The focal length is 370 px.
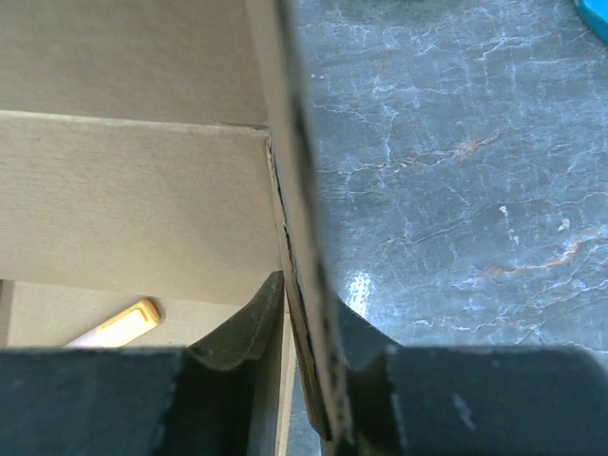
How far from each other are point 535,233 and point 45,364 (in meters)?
0.325

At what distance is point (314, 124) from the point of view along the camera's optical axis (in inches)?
11.67

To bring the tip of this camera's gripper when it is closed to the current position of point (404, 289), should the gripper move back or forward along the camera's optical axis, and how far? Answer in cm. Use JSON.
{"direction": "forward", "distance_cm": 14.2}

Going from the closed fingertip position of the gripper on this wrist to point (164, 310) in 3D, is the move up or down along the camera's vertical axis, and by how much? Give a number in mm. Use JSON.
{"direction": "down", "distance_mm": 45}

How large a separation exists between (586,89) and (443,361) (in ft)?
1.141

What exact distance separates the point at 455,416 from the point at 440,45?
32.2 cm

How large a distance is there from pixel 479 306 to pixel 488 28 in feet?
0.719

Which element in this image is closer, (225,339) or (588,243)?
(225,339)

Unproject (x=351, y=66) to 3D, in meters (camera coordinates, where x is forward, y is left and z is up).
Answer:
(0.296, -0.040, 0.130)

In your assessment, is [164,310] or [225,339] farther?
[164,310]

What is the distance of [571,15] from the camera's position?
11.28 inches

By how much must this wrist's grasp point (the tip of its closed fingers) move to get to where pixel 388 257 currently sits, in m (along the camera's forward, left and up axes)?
(0.143, -0.069, -0.002)

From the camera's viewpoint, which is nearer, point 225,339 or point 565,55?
point 225,339

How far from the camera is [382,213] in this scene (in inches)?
11.53

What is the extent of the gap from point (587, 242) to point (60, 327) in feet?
1.399

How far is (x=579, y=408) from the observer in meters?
0.031

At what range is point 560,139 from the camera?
0.937ft

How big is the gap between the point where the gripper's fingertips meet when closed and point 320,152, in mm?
169

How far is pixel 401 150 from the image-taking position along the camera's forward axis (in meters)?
0.293

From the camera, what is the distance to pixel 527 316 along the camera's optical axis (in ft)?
0.935

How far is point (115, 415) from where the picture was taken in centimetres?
3.0

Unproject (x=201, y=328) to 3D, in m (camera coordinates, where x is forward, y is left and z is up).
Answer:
(0.299, 0.081, -0.080)

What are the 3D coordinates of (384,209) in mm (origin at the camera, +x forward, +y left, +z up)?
(293, -65, 15)

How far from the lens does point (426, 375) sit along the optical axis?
3.2 cm

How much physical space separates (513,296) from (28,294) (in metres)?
0.394
